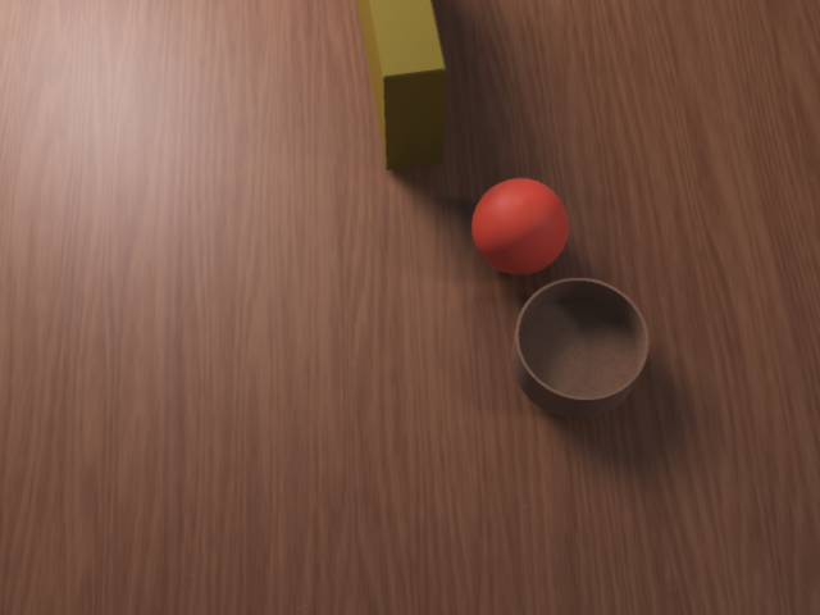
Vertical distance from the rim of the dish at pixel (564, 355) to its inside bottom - 19 millimeters
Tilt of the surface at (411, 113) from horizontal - 90°
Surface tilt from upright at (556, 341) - 90°
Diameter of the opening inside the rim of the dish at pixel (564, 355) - 54 millimeters
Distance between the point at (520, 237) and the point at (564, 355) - 56 millimeters
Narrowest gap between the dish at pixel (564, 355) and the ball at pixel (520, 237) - 11 millimeters
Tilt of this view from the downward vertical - 25°
